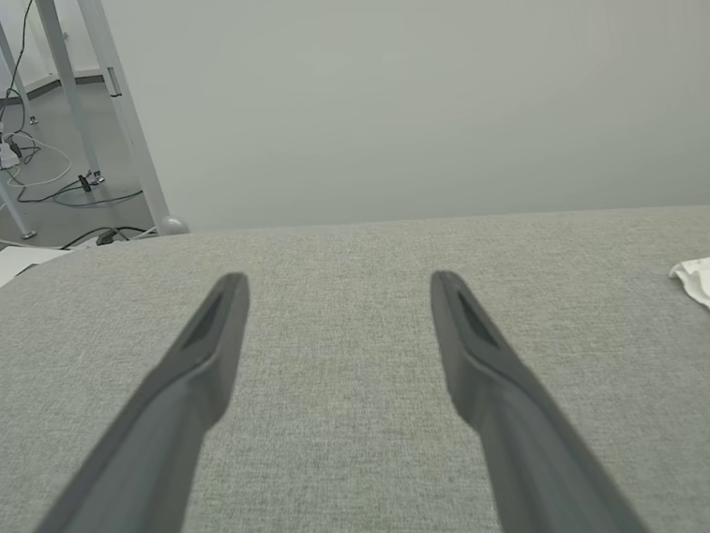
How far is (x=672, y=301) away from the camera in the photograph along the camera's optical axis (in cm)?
25.9

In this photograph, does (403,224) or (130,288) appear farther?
(403,224)

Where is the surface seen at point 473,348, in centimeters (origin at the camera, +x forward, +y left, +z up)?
(8.2, -2.1, -1.4)

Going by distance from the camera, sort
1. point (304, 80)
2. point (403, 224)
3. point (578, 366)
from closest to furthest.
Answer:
point (578, 366), point (403, 224), point (304, 80)

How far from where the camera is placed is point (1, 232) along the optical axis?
1.162m

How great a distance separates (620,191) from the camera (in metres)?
0.581

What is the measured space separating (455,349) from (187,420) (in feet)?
0.159

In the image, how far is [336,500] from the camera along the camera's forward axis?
17.8cm

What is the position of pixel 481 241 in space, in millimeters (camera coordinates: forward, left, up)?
(329, -88, 18)

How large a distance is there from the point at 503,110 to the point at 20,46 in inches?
101.14

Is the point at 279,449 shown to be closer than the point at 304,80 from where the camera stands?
Yes

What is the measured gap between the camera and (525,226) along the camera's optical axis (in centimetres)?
34.8

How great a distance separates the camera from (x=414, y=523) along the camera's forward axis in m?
0.170

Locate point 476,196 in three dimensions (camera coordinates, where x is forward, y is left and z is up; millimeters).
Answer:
(597, -155, 90)

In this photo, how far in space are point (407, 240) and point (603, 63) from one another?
0.338 metres

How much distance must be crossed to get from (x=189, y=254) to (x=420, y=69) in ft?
1.086

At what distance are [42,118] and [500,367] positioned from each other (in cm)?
264.7

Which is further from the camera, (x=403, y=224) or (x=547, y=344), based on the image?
(x=403, y=224)

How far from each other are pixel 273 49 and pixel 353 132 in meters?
0.132

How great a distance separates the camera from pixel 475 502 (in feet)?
0.575

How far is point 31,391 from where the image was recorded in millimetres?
238

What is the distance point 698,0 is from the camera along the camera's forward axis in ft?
1.495

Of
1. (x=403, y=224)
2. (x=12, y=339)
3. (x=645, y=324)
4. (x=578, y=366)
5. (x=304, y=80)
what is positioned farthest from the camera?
(x=304, y=80)
